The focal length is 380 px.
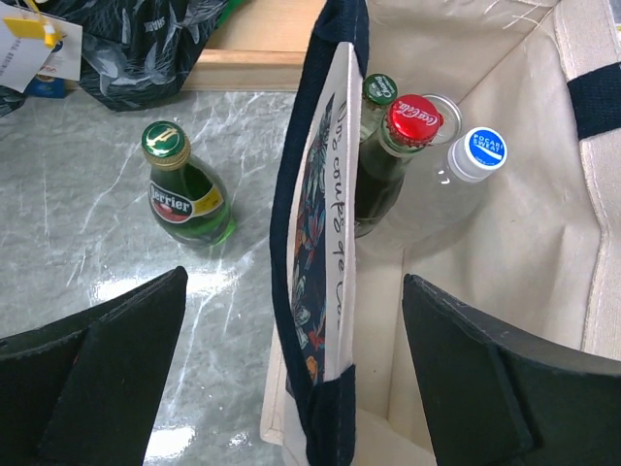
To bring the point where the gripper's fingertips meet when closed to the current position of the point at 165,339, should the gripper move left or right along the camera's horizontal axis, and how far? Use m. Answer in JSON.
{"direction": "left", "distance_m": 0.043}

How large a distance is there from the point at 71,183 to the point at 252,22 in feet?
0.942

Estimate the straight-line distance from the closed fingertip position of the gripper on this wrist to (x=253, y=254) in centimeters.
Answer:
26.4

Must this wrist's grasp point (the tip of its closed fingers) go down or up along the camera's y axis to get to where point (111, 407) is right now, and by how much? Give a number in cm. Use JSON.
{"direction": "down", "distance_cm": 2.5}

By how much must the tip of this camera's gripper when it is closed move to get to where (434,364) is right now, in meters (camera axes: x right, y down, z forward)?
(0.043, 0.020, -0.038)

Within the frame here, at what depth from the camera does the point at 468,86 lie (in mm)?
323

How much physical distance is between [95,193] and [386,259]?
1.054 ft

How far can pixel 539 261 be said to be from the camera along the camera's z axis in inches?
9.62

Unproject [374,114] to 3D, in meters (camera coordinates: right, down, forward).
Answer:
(0.050, -0.093, 0.290)

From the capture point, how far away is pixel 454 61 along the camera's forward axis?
300mm

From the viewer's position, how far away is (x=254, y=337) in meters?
0.388

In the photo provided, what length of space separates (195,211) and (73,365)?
22.4 centimetres

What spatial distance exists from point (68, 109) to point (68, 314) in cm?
22.4

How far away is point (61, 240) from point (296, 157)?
275 millimetres

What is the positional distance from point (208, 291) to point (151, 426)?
0.278m

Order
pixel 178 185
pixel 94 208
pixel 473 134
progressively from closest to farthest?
pixel 473 134 → pixel 178 185 → pixel 94 208

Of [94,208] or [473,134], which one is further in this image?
[94,208]

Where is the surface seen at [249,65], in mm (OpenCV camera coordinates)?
(-64, -184, 410)

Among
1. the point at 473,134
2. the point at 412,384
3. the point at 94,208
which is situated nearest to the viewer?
the point at 473,134

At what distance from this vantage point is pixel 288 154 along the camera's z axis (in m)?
0.272

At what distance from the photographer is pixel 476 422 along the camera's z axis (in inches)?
3.26

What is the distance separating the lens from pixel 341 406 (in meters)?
0.136

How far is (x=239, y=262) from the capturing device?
0.404 m

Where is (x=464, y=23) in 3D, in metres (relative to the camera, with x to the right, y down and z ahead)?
(0.107, -0.145, 0.258)

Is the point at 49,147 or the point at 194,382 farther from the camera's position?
the point at 49,147

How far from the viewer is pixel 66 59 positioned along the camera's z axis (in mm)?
360
